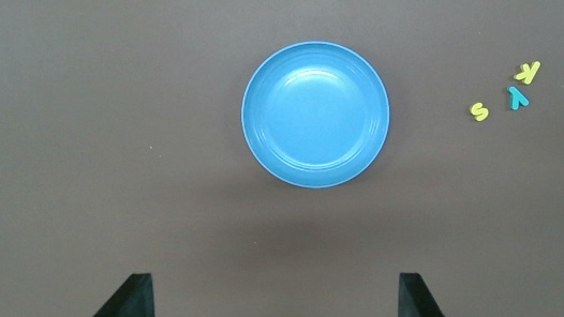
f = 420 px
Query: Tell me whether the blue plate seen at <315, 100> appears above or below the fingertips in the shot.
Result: Above.
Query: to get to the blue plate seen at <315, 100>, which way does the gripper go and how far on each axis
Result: Right 2.6 centimeters, then up 6.1 centimeters, then forward 40.8 centimeters.
